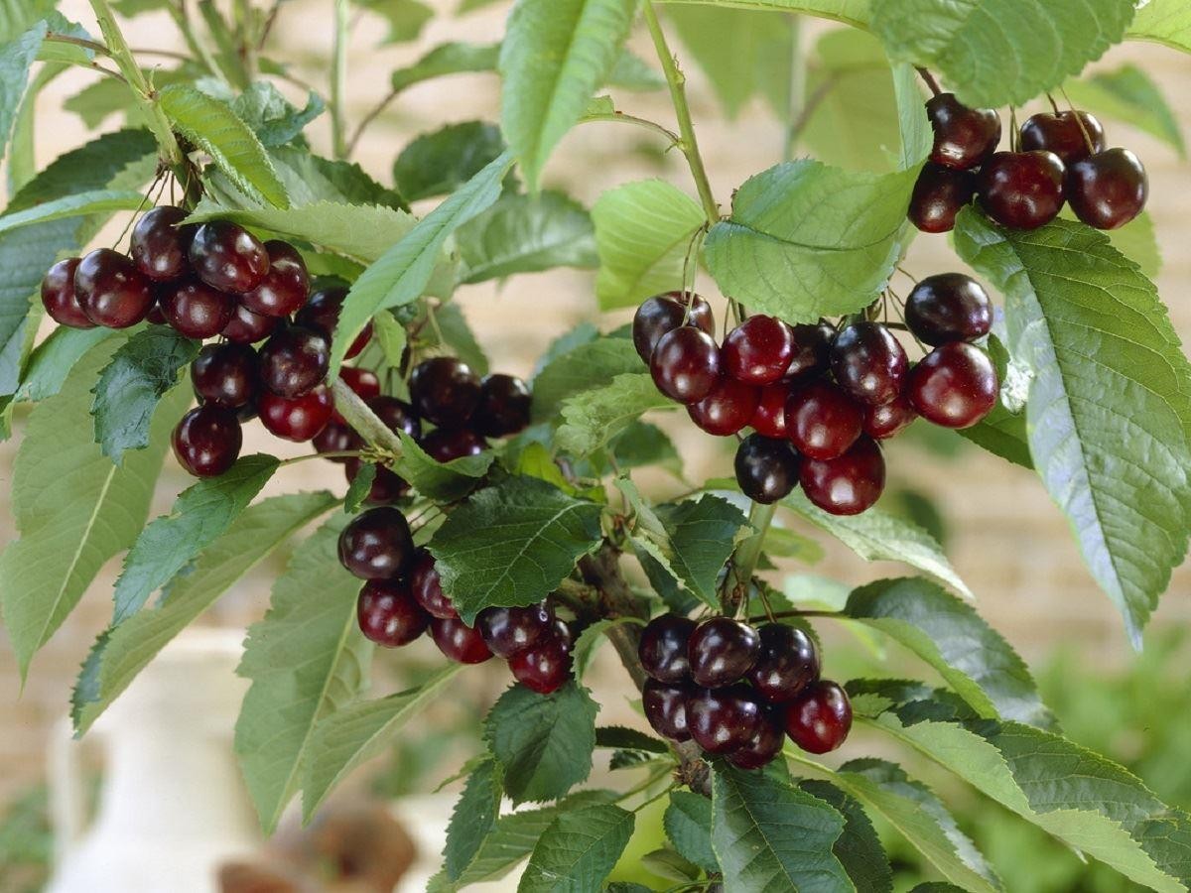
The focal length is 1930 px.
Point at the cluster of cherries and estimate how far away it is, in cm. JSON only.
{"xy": [822, 385], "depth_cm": 51.8}
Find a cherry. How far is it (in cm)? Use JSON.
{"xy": [954, 385], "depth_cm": 50.5}
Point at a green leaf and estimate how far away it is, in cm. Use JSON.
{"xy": [512, 544], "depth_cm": 54.8}
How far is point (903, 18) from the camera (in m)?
0.455
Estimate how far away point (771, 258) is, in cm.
50.3
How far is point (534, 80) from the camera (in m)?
0.440
